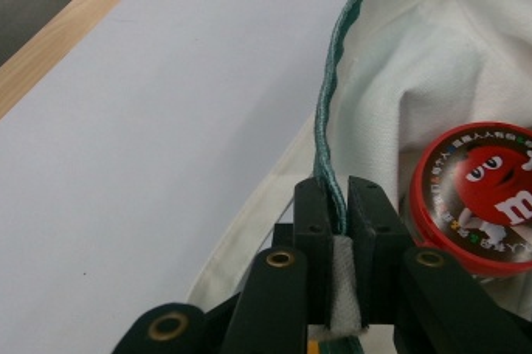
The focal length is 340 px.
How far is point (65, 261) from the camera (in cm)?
23.1
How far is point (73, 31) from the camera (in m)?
0.361
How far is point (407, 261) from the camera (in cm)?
7.2
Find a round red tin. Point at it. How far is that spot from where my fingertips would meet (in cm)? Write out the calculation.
Where the fingertips would meet: pixel (329, 208), depth ≈ 11.4 cm
Round red tin: pixel (498, 204), depth ≈ 13.0 cm
Forward = object depth - fingertip depth = 13.0 - 11.4 = 1.6 cm
Right of the fingertips ≈ 6.7 cm
Down from the fingertips ≈ -0.1 cm
Straight-line distance = √(forward² + right² + down²) = √(1.6² + 6.7² + (-0.1)²) = 6.9 cm
